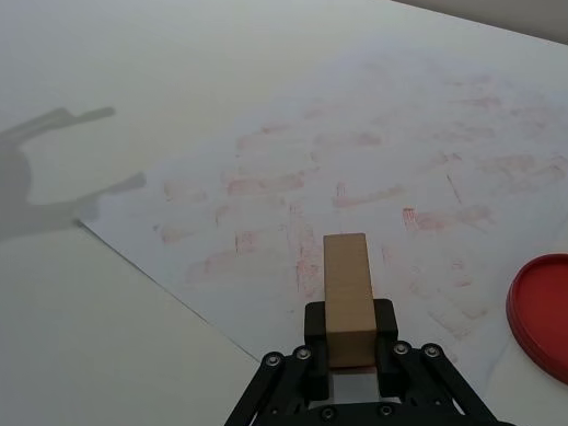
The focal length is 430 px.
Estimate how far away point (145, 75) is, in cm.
33.1
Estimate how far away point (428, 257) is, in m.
0.219
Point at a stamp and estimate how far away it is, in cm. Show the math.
Position in the image: (348, 286)
Edges: (346, 235), (352, 366)
Apparent size = sqrt((352 - 346)^2 + (366 - 235)^2) = 131 px
Physical size ≈ 5.3 cm
Depth = focal length * physical size / apparent size = 430 * 5.3 / 131 = 17.4 cm
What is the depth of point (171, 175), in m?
0.253
